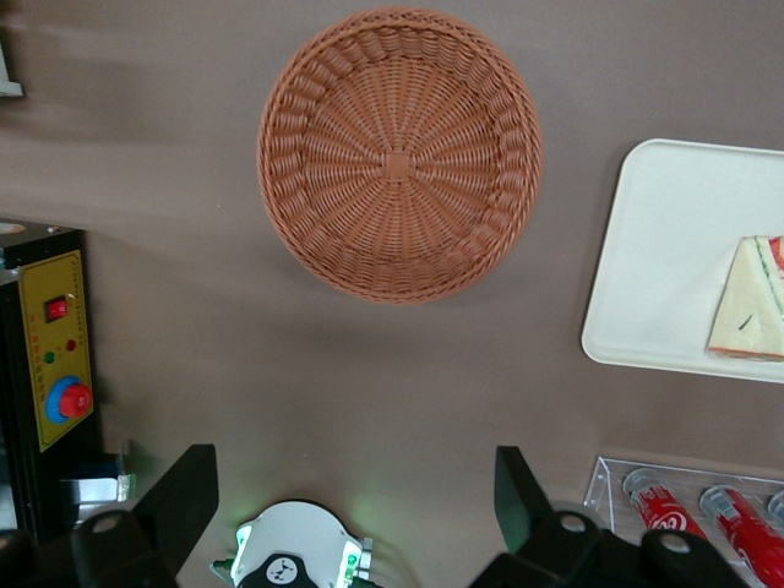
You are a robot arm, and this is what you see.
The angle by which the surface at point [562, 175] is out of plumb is 90 degrees.
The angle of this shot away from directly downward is 18 degrees.
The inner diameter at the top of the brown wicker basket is 273 millimetres.
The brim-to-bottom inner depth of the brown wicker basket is 46 millimetres.
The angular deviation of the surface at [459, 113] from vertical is 87 degrees.
